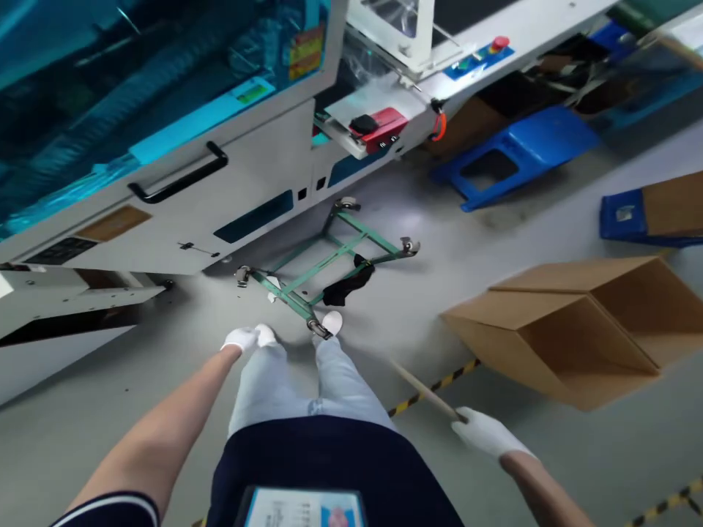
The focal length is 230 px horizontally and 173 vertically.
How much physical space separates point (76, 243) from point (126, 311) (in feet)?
3.635

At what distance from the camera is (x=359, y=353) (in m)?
1.365

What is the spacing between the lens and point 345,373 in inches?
28.04

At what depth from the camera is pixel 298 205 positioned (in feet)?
3.468

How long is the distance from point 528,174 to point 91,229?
5.495 feet

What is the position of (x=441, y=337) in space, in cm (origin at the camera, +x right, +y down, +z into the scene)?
(49.6, 56.8, 150.7)

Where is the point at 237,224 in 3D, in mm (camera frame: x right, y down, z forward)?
(-457, -210, 856)

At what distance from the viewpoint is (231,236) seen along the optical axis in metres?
0.901

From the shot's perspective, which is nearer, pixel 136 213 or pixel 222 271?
pixel 136 213

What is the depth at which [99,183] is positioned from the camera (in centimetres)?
38.2

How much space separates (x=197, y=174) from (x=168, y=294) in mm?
1193

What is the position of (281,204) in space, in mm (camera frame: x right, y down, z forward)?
(-296, -335, 933)

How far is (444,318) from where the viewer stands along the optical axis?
57.86 inches

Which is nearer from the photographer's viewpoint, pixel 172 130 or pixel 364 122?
pixel 172 130

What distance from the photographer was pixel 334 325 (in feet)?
4.157

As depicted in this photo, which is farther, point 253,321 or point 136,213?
point 253,321

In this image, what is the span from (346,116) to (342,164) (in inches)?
14.59

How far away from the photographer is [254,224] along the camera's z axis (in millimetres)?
966

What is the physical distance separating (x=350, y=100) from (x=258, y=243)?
2.969ft

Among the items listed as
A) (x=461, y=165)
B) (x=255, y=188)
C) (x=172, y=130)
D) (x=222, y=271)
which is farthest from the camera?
(x=461, y=165)

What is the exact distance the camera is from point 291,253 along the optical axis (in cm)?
130.7

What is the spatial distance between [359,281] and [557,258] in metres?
1.438

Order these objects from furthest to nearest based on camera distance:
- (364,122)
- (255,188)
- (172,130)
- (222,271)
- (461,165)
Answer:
(461,165) > (222,271) > (255,188) > (364,122) > (172,130)
